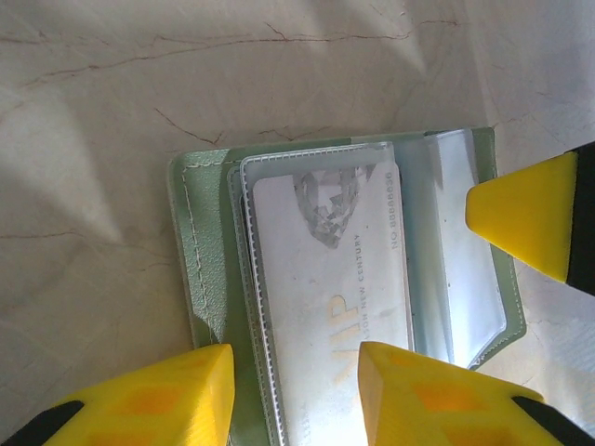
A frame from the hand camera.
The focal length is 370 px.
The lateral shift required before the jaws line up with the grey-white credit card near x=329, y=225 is 0.010 meters to the right.
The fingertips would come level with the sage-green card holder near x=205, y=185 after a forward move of 0.019 meters.
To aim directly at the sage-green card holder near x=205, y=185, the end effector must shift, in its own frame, up.
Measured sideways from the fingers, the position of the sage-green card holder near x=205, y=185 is 0.023 meters to the left.
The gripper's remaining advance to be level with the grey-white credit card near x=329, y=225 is 0.025 meters.
